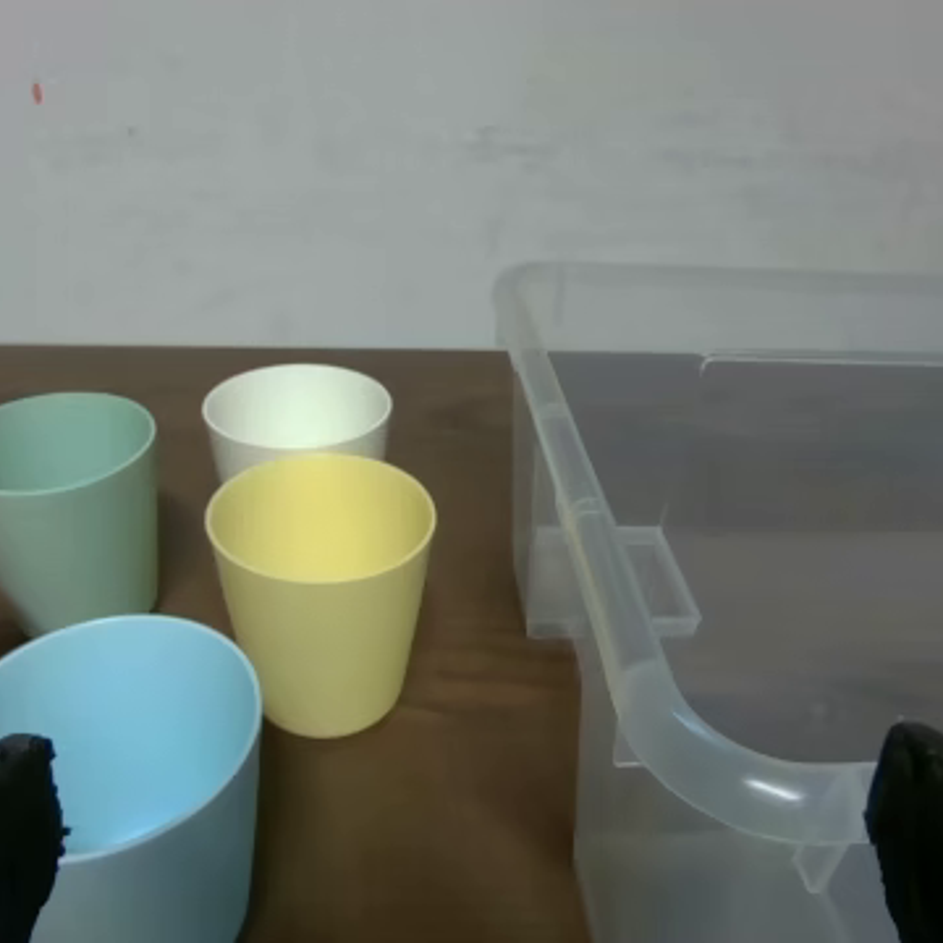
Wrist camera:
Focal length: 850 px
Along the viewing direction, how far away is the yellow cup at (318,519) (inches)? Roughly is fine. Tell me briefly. About 13 inches.
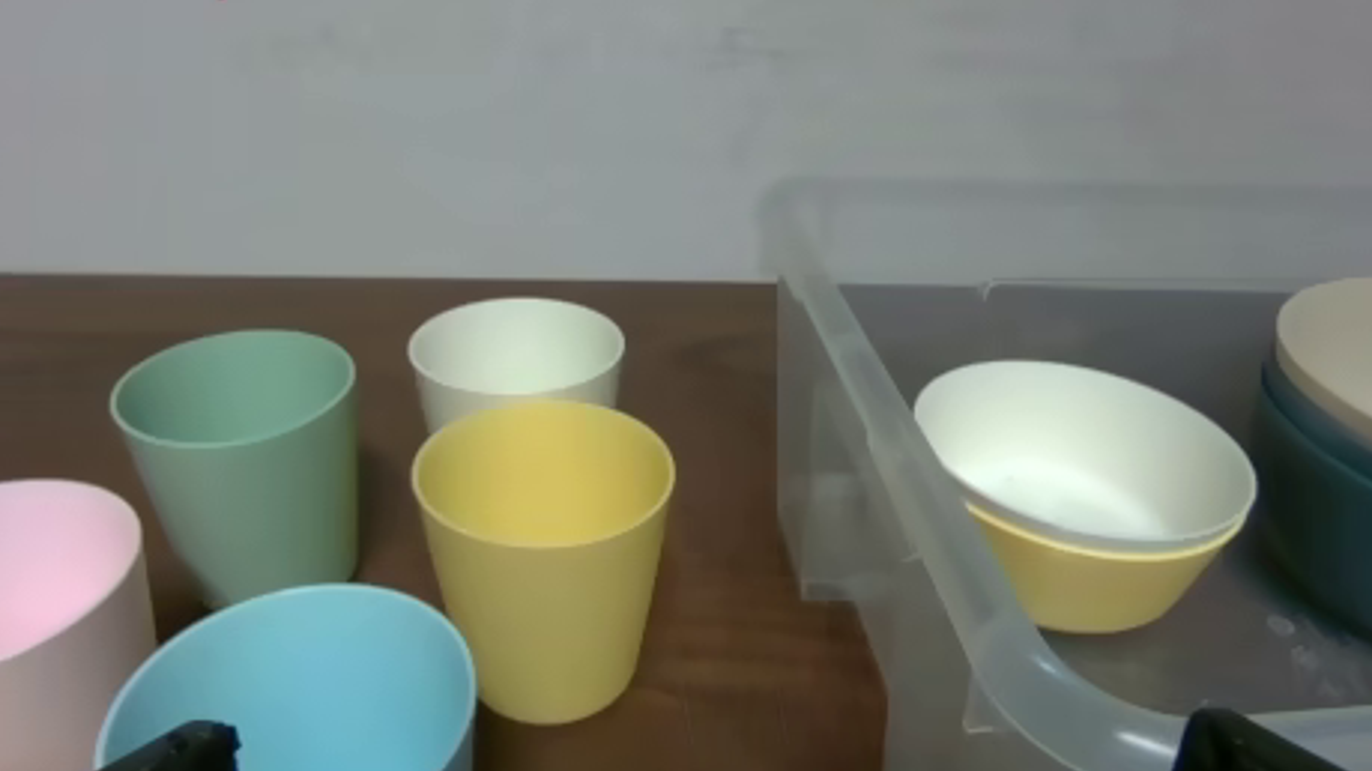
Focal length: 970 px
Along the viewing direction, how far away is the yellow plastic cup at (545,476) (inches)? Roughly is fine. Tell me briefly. About 13 inches.
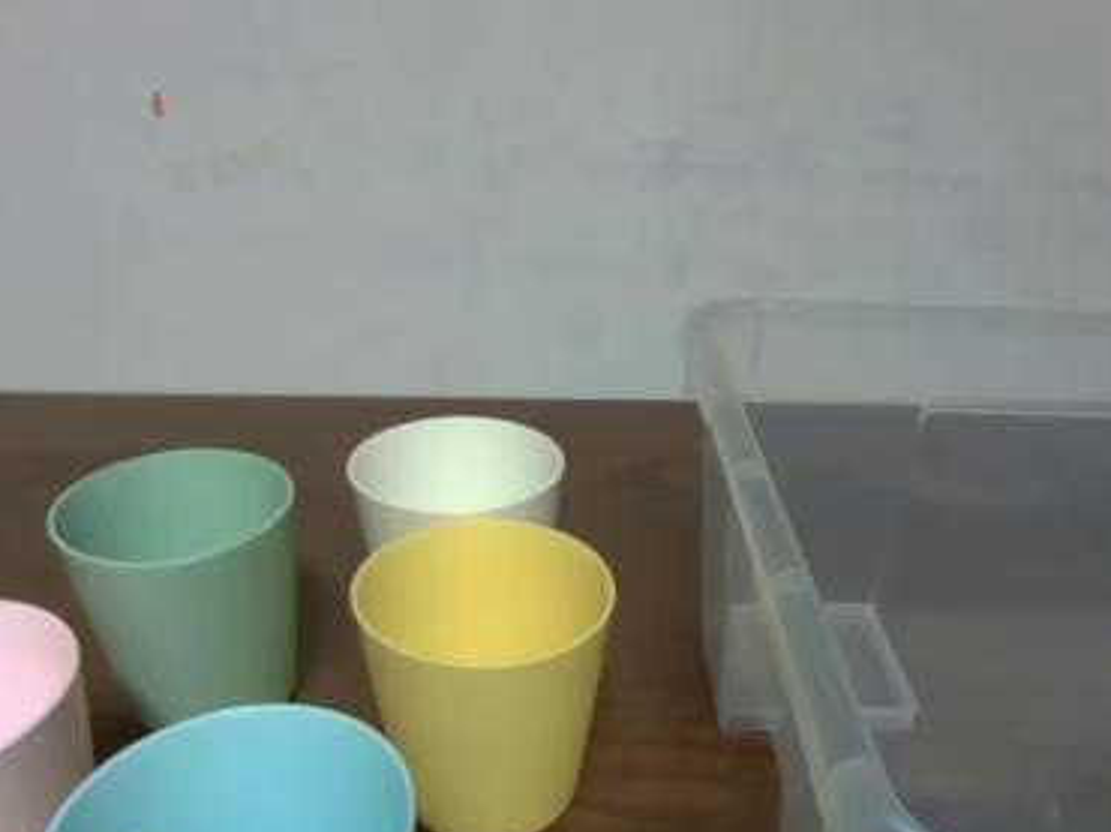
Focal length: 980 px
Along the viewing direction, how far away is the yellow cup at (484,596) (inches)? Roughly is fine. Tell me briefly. About 13 inches.
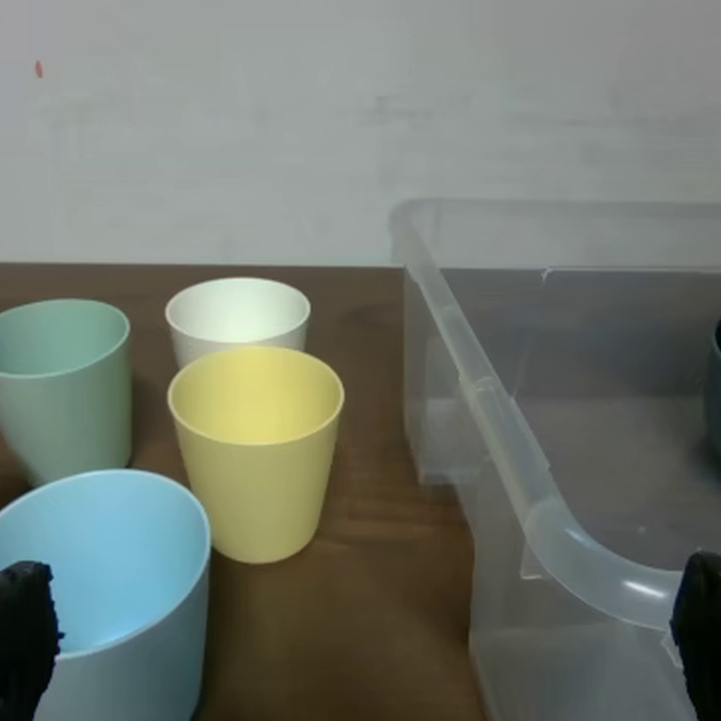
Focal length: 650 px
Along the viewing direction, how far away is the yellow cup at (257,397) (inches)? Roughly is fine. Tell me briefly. About 13 inches.
